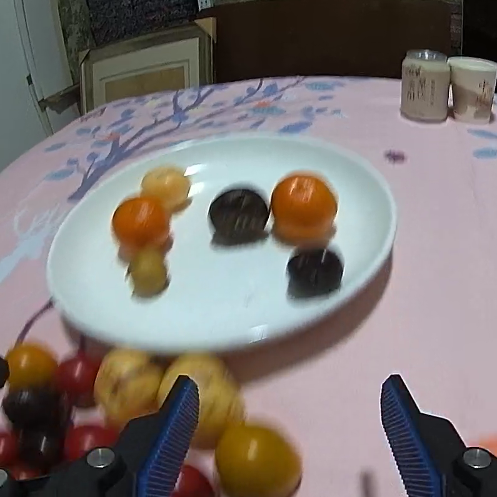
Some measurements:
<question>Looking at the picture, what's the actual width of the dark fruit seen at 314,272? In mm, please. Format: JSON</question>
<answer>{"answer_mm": 31}</answer>
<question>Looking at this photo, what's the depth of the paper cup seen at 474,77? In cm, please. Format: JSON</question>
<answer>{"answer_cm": 39.4}</answer>
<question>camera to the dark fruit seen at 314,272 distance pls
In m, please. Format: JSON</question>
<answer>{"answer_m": 0.215}</answer>
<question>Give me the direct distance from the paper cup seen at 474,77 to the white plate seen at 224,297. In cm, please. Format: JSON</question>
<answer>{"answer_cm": 41.3}</answer>
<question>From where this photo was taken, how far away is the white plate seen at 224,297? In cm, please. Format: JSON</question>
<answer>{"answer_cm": 23.8}</answer>
